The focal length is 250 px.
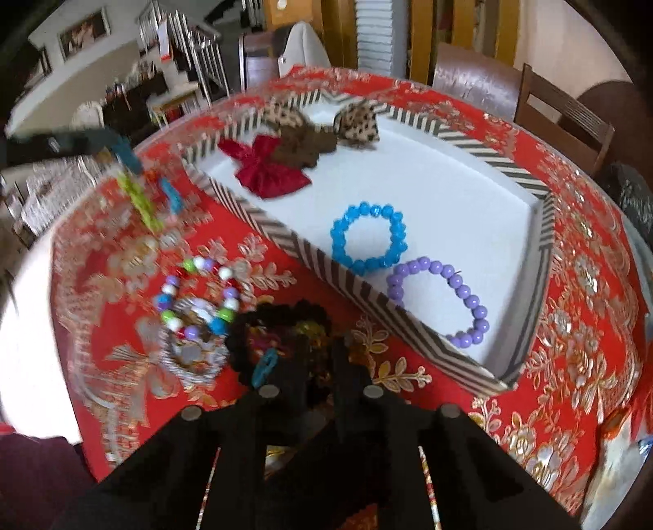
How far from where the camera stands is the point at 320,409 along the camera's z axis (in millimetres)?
123

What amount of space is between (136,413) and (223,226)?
169 mm

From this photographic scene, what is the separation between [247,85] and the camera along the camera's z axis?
0.931 metres

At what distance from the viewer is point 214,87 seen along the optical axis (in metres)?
1.725

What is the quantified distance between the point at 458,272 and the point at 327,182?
13.8 cm

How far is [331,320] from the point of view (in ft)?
0.499

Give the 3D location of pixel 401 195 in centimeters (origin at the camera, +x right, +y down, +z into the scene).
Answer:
(7.6, -7.4, 20.4)

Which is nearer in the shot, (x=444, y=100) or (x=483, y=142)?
(x=483, y=142)

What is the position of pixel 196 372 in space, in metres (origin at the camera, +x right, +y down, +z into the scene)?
(-0.077, 0.060, 0.140)

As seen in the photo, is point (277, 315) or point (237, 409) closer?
point (237, 409)

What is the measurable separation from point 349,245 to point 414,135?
191 mm

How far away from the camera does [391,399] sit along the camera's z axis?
73 millimetres

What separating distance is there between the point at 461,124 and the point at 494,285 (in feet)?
1.039

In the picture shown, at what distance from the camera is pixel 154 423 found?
0.120 metres

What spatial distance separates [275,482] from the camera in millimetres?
86

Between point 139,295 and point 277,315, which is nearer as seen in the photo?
point 277,315

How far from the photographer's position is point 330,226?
0.621ft
